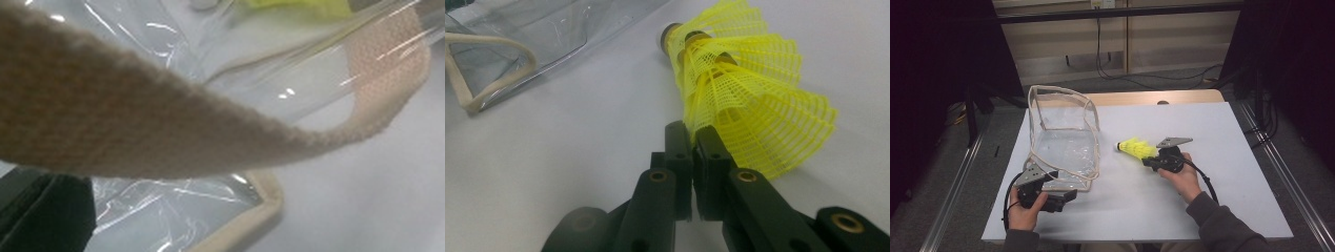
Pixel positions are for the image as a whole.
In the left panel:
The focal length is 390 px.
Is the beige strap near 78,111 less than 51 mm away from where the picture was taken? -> Yes
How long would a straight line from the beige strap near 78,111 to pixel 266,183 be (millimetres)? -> Approx. 154 mm
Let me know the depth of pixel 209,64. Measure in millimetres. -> Approx. 254 mm
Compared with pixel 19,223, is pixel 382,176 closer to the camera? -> No
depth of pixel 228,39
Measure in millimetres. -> Approx. 277 mm
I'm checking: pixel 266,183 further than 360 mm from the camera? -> No
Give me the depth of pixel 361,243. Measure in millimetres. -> Approx. 178 mm
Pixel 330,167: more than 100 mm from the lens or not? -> Yes
